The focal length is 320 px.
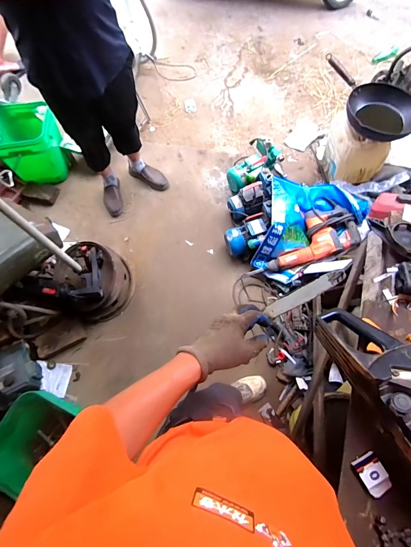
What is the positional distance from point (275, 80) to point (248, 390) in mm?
2301

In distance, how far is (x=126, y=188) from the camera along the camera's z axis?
1866 mm

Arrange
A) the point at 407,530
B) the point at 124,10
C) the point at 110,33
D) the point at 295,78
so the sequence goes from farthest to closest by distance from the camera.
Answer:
the point at 295,78, the point at 124,10, the point at 110,33, the point at 407,530

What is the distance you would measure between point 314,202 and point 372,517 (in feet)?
4.254

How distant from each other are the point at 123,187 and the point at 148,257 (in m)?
0.466

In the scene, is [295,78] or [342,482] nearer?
[342,482]

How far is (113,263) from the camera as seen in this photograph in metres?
1.491

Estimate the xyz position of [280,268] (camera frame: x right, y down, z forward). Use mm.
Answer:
(358, -26, 1555)

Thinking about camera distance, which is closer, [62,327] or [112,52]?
[112,52]

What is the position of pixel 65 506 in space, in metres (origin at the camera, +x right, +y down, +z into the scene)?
(-0.091, 0.152, 0.212)

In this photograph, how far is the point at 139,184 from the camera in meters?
1.872

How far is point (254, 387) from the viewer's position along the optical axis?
54.96 inches

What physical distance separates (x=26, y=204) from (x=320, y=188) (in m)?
1.559

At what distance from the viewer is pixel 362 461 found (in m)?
0.597

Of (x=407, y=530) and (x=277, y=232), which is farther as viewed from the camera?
(x=277, y=232)

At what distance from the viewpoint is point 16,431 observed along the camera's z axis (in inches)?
45.46

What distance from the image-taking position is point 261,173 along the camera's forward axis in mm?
1678

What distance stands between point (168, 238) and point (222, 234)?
29.5 centimetres

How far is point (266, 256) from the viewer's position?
155.9 cm

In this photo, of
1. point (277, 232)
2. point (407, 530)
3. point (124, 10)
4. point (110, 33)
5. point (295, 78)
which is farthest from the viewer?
point (295, 78)

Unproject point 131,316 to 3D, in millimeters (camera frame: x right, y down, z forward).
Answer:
(-368, 215, 1616)

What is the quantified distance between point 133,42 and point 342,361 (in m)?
2.226

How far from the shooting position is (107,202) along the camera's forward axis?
1.811 meters
